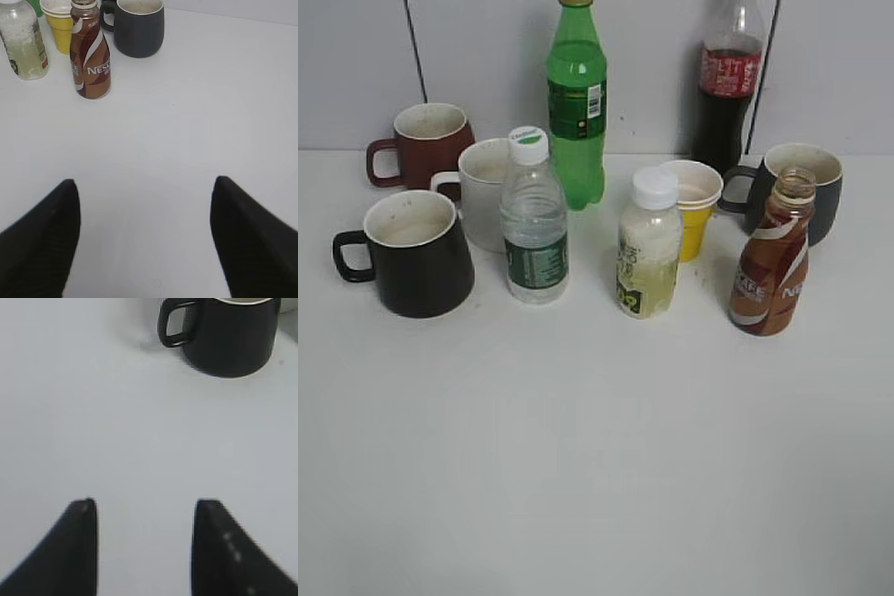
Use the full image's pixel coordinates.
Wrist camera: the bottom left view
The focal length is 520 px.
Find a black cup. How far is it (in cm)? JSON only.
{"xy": [229, 315], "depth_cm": 45.1}
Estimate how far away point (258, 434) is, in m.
0.453
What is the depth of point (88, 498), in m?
0.404
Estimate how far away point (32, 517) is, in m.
0.395
